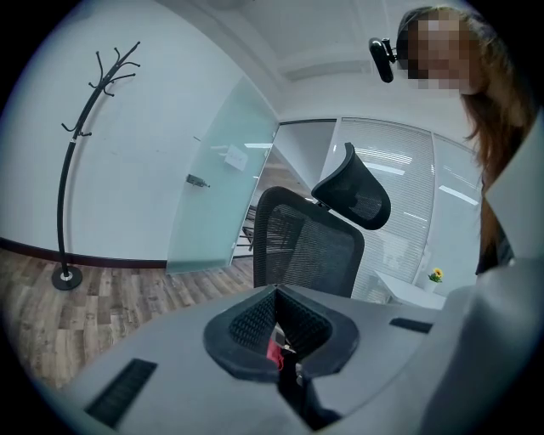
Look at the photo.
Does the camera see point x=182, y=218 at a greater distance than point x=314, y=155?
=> No
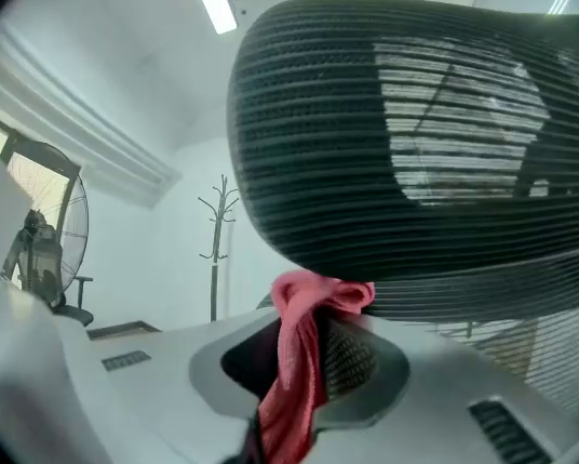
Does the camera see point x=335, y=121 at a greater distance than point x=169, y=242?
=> No
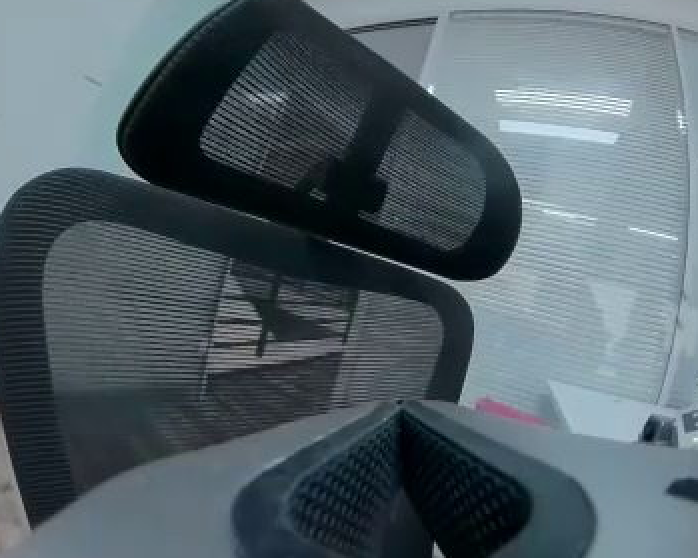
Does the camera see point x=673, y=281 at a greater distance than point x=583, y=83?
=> No
